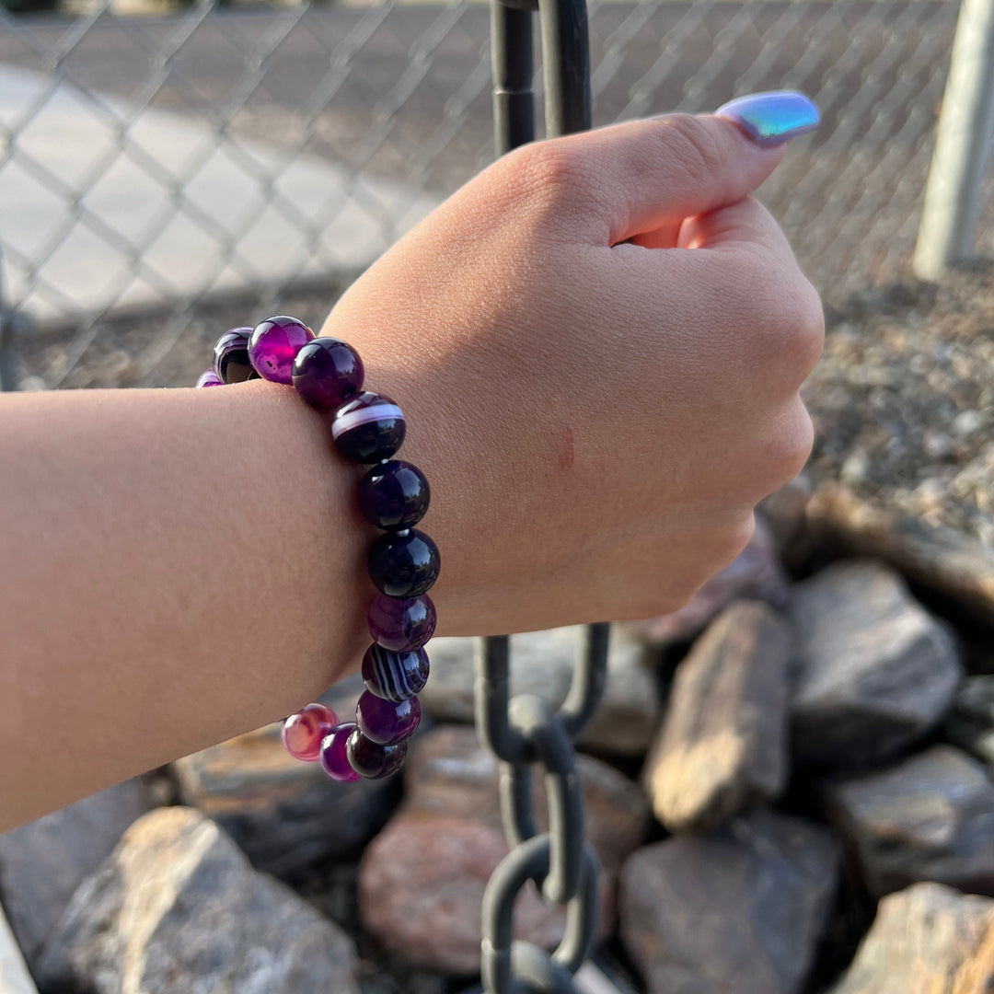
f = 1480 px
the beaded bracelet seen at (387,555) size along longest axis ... 8 centimeters
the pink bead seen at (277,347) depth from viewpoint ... 26 centimeters
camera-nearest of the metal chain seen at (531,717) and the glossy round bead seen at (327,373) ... the glossy round bead
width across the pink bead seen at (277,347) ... 1 centimeter
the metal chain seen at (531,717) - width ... 3 centimeters
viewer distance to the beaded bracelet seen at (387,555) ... 25 centimeters
